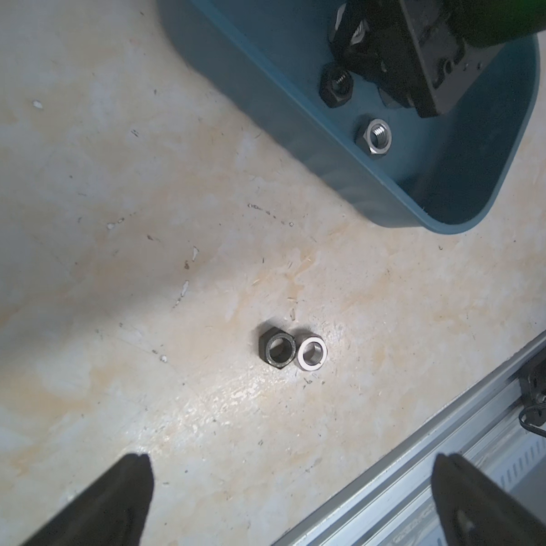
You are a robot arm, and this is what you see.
If someone blew on the silver nut at (374, 139) from the side facing away from the middle of the photo, which way would it drift in the image, right or left?
left
Which answer, left or right, is the mistaken side of the gripper where the silver nut at (374, 139) sits in the camera view?
left
